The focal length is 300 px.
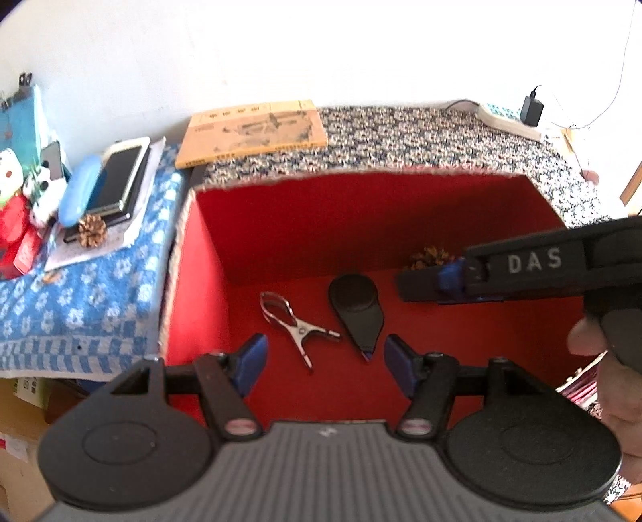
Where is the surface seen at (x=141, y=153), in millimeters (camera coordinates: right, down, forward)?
(-336, -201, 422)

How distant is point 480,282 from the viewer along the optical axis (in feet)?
0.331

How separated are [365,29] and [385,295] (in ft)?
1.603

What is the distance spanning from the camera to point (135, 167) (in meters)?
0.403

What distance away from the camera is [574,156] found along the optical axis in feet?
1.919

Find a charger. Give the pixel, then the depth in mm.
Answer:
(532,111), 471 mm

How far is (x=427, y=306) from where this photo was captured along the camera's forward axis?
10.84 inches

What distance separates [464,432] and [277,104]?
0.593m

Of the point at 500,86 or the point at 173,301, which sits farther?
the point at 500,86

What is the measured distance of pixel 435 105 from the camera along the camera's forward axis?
0.570 metres

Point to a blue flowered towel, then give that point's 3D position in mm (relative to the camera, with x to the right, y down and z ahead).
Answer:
[80, 297], at (-323, 40, 283)

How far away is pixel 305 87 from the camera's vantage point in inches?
19.98

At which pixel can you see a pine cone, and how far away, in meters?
(429, 257), 0.267 meters

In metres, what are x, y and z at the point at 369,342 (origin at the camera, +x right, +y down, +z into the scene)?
(0.032, 0.063, 0.244)

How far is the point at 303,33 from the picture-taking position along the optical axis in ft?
1.367

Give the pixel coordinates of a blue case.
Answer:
[78,191]

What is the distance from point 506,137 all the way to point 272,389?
0.638 metres

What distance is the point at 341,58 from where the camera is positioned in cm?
46.7

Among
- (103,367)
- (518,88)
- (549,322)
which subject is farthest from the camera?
(518,88)

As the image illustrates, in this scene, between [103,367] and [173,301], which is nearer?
[173,301]

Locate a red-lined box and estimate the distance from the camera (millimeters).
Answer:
(281, 229), 233 millimeters

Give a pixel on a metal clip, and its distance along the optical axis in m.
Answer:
[299, 325], 0.249 m

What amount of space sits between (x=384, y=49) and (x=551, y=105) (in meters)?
0.515
